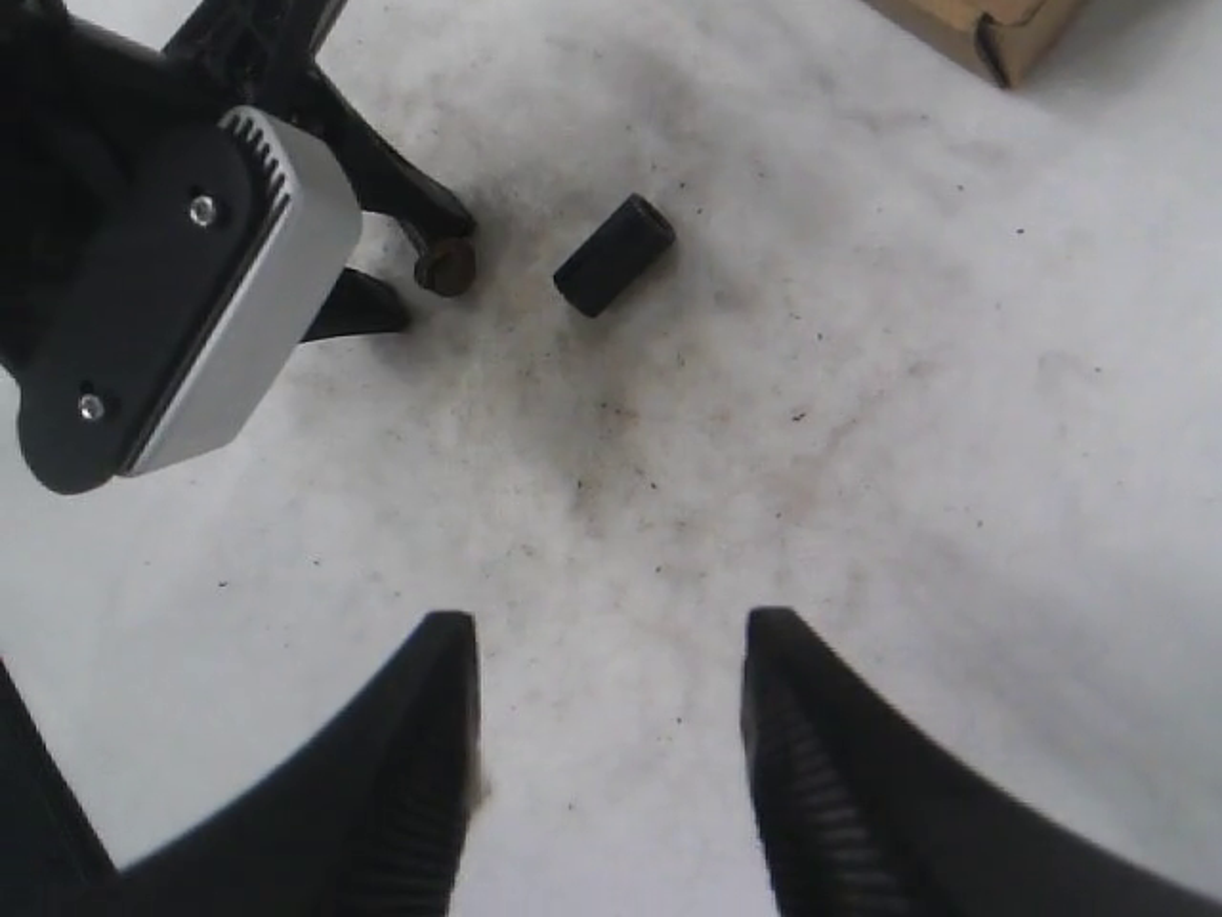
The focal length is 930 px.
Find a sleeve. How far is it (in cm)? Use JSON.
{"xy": [615, 255], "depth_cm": 26.2}
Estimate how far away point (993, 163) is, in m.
0.230
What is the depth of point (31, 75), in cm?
16.3
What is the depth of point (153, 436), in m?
0.157
